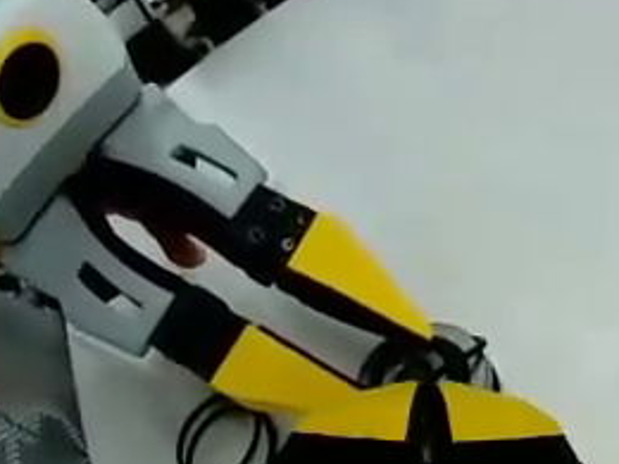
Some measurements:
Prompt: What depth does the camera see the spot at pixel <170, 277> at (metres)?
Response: The depth is 0.150 m.

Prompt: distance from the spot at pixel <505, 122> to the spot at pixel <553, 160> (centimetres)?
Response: Roughly 4.1 cm.

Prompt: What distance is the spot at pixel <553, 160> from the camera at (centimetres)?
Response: It's 19.1 cm away.

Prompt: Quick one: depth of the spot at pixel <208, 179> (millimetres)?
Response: 160 mm, roughly.

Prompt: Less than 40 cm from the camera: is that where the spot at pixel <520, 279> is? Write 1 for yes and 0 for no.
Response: 1

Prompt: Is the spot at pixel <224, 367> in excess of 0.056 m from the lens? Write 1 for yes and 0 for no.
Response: 1

